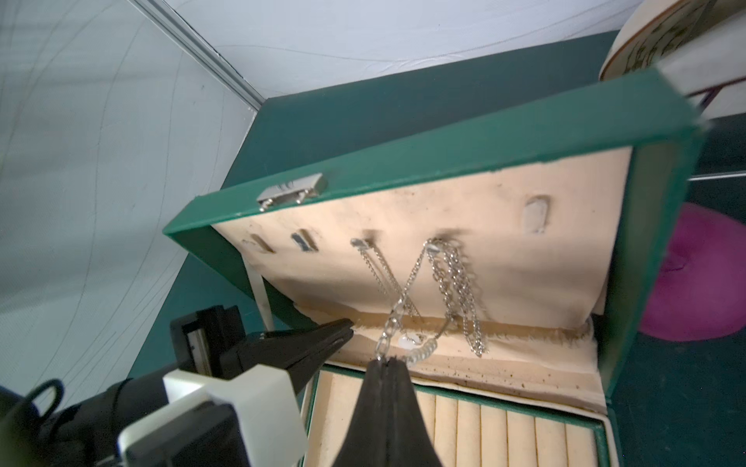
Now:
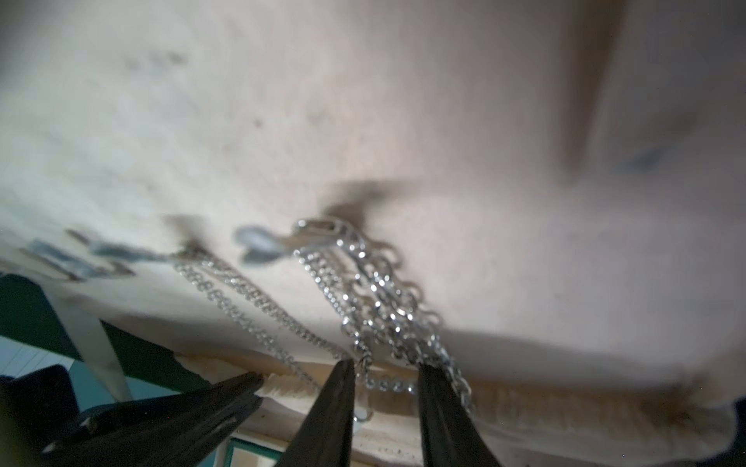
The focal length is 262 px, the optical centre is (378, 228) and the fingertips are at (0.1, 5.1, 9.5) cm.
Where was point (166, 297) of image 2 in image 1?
[319, 266]
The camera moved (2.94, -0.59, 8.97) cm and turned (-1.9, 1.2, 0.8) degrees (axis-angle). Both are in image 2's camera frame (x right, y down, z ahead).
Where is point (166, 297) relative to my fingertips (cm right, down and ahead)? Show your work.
Match in image 1: (319, 266)
Lens distortion: small
Without the rotation = (319, 266) rotated by (1.9, -1.2, -0.8) degrees = (314, 258)
Shift in x = 314 - 166 = 148 px
Pixels from centre = 314 - 378 = -64 px
Depth = (focal length * move right - pixels from centre * move ahead) / shift = (262 * 2.94 - (-64) * 8.97) / 148 = (770.28 - (-574.08)) / 148 = 1344.36 / 148 = 9.1 cm
Right of the camera ~ -7.4 cm
Down from the camera ~ 2.2 cm
From the fingertips = (right, down, depth) - fingertips = (-7.4, 2.2, 9.1) - (0.1, 5.1, 9.5) = (-7.5, -2.9, -0.4) cm
Between the fingers? no
